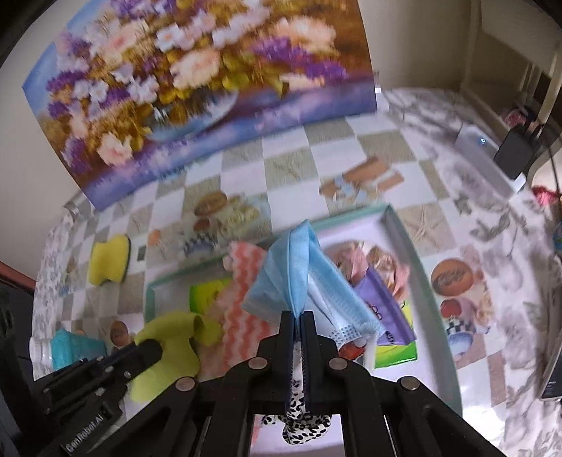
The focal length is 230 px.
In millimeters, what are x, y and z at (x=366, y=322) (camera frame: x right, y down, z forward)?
(52, 57, 128)

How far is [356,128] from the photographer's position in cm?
30.6

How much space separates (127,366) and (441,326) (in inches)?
9.75

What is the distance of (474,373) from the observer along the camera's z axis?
0.13m

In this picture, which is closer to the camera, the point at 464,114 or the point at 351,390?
the point at 351,390

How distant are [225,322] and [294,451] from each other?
14.9cm

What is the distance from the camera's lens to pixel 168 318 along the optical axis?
0.556 feet

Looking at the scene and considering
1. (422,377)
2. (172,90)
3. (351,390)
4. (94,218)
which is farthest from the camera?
(94,218)

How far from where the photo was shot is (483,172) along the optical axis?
0.22m

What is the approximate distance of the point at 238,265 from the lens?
213 millimetres

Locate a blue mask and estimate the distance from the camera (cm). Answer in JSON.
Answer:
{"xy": [290, 269], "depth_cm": 13.5}

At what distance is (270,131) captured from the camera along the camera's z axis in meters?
0.34

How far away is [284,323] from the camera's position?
103 mm

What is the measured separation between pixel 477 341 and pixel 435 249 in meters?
0.11

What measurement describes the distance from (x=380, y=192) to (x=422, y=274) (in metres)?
0.11

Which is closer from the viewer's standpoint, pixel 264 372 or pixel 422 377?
pixel 264 372

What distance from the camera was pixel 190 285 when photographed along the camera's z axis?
256mm

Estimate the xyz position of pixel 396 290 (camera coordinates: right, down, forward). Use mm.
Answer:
(92, 47, 165)
